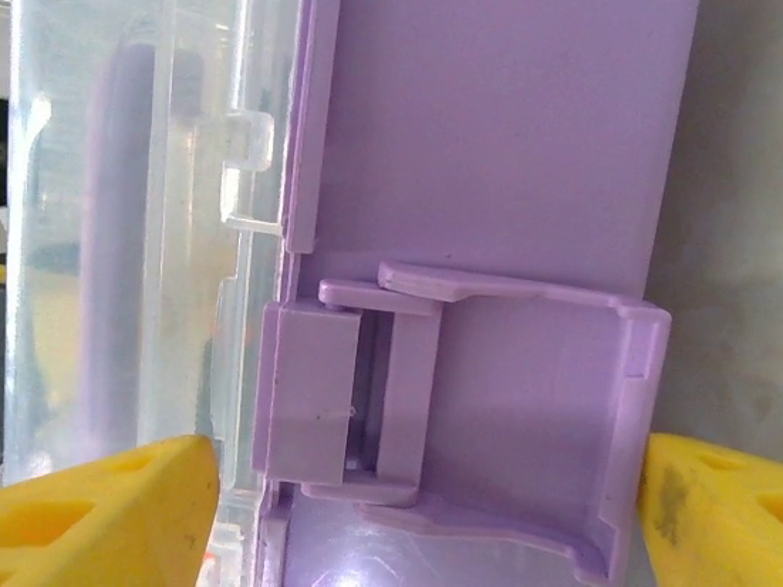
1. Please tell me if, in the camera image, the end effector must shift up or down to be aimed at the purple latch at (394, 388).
up
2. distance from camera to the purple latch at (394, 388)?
0.084 m
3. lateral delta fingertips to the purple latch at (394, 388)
left by 0.005 m
